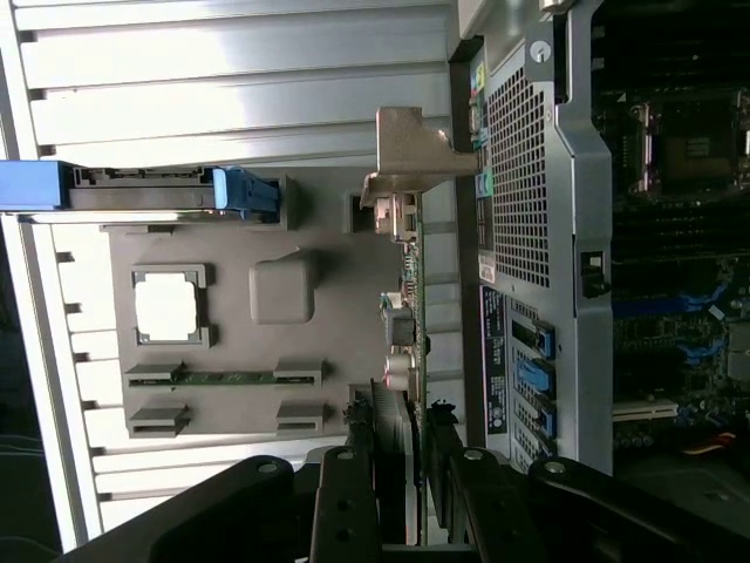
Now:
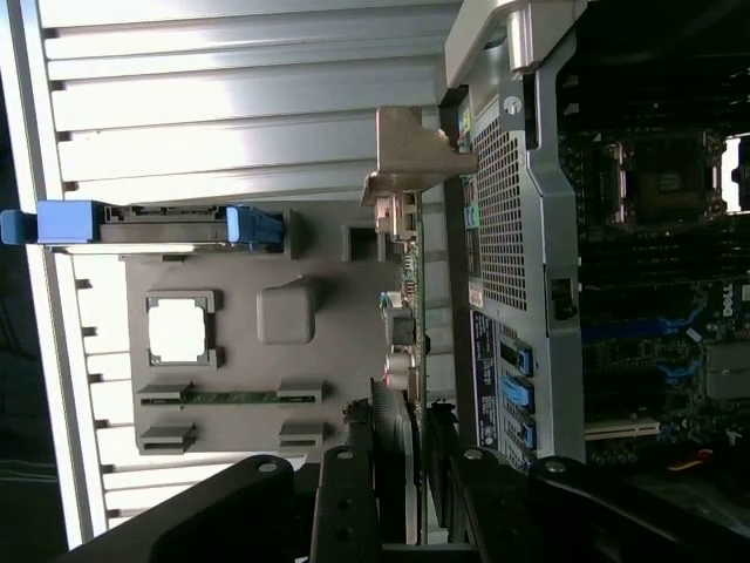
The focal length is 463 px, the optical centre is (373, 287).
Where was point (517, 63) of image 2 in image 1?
[546, 2]
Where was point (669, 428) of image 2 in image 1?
[687, 410]
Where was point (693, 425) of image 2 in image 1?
[711, 406]
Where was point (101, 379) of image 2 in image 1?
[87, 358]
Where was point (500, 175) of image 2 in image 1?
[521, 136]
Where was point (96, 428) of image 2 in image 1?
[84, 410]
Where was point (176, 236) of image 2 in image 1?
[157, 202]
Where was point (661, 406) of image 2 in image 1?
[680, 387]
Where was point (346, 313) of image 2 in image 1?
[347, 289]
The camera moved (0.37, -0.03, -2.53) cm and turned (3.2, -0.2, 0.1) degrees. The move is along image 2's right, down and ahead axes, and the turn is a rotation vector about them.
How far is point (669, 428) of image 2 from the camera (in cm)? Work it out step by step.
Same point in image 1: (687, 410)
Lens distortion: small
Corrected for the turn = (687, 410) rotated by (-3.2, 0.2, -0.1) degrees = (695, 438)
Disparity in x = 695 - 669 = 26 px
Pixels from centre = 695 - 373 = 322 px
Depth = (focal length × move right - pixels from centre × move ahead) / disparity = (463 × 0.37 - 322 × (-2.53)) / 26 = (171.31 - (-814.66)) / 26 = 985.97 / 26 = 37.9 cm
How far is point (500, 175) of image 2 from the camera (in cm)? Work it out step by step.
Same point in image 1: (521, 136)
Lens distortion: small
Corrected for the turn = (521, 136) rotated by (-3.2, 0.2, -0.1) degrees = (520, 164)
Disparity in x = 520 - 500 = 20 px
Pixels from centre = 520 - 373 = 147 px
Depth = (focal length × move right - pixels from centre × move ahead) / disparity = (463 × 0.37 - 147 × (-2.53)) / 20 = (171.31 - (-371.91)) / 20 = 543.22 / 20 = 27.2 cm
